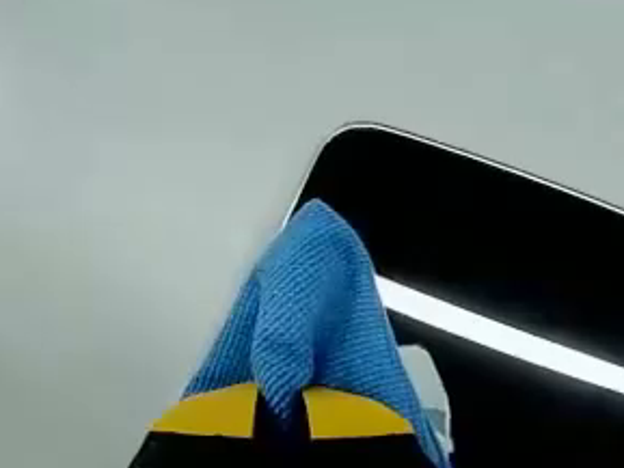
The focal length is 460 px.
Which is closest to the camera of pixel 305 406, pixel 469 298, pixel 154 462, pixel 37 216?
pixel 154 462

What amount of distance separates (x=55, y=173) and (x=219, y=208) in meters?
0.09

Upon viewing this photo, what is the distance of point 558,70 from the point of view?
16.2 centimetres

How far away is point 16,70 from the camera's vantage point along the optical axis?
0.21 m

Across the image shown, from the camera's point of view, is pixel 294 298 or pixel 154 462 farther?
pixel 294 298

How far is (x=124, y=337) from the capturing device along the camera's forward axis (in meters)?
0.15

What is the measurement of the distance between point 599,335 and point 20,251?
23.2cm

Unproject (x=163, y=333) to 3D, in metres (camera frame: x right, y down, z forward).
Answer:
(-0.052, 0.037, 0.154)

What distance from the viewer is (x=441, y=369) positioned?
5.29 inches

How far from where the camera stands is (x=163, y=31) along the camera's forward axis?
199 millimetres

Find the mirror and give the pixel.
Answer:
(579, 309)

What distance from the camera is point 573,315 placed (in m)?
0.13

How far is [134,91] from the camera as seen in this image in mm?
189

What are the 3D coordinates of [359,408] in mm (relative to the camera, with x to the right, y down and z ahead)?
(11, 38, 94)

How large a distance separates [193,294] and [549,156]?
5.51 inches

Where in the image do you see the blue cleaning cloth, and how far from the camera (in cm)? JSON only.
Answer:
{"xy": [301, 318], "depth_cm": 10.5}

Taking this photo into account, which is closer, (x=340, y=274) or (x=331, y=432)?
(x=331, y=432)

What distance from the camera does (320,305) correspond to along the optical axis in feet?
0.36

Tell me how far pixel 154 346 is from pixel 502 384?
118mm
